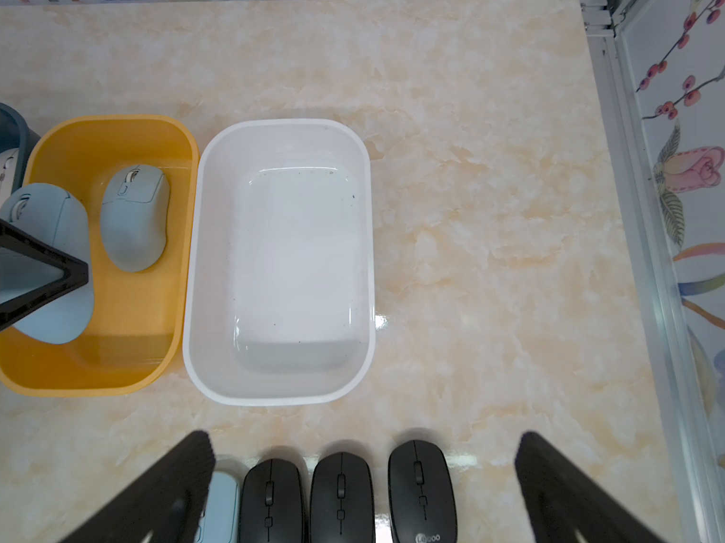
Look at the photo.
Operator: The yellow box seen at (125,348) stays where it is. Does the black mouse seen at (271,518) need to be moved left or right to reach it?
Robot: Left
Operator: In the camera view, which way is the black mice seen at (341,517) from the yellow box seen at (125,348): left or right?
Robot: Right
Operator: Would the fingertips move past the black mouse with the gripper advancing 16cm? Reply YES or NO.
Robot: YES
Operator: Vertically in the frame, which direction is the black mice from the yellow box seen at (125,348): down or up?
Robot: Down
